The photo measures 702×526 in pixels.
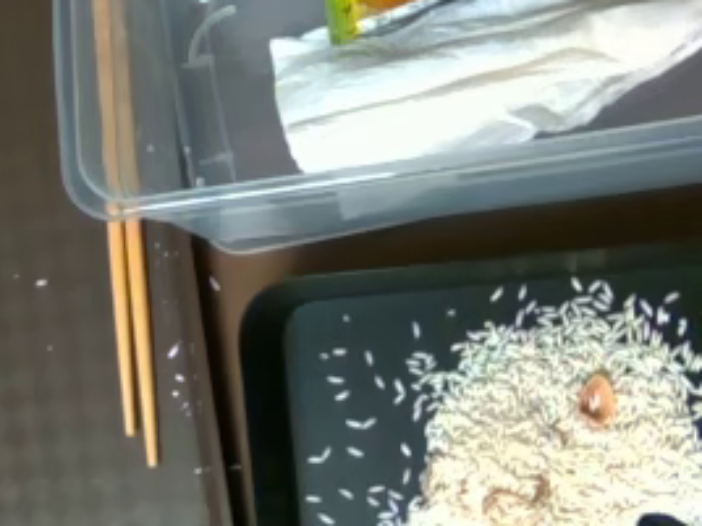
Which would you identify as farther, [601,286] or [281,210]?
[601,286]

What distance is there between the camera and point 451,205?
0.34m

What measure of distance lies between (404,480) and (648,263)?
129 millimetres

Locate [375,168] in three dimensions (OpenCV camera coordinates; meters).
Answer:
(0.007, -0.030, 0.274)

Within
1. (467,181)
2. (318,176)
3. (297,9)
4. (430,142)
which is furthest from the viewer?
(297,9)

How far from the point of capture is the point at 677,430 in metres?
0.35

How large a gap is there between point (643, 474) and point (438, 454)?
76 mm

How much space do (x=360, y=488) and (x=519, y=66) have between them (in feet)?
0.59

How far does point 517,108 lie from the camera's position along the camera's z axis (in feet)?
1.09

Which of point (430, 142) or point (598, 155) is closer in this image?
point (598, 155)

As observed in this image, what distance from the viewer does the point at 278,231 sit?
0.35 m

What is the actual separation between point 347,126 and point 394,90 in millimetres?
22

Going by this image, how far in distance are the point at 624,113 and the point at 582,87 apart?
0.081 ft

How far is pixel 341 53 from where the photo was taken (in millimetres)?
348

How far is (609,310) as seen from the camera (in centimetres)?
35.6

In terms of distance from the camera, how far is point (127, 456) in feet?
1.24

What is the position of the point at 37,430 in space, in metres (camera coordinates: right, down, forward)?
(-0.147, 0.080, 0.383)

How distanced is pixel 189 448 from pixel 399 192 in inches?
6.09

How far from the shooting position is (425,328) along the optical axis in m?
0.36

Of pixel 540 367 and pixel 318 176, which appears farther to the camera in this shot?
pixel 540 367

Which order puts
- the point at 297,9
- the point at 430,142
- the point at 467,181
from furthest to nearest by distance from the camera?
the point at 297,9 → the point at 430,142 → the point at 467,181

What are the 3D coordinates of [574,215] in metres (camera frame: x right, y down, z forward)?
(0.087, -0.019, 0.360)

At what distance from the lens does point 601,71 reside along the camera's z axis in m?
0.33
